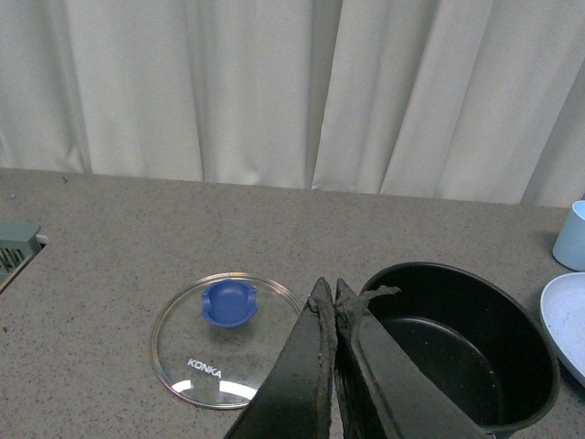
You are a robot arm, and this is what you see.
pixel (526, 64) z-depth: 53 cm.
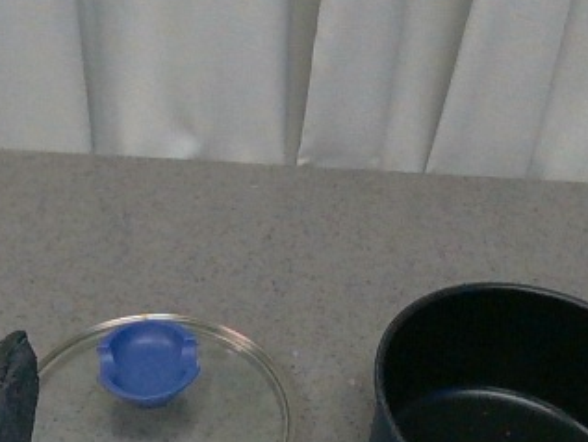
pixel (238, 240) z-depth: 61 cm.
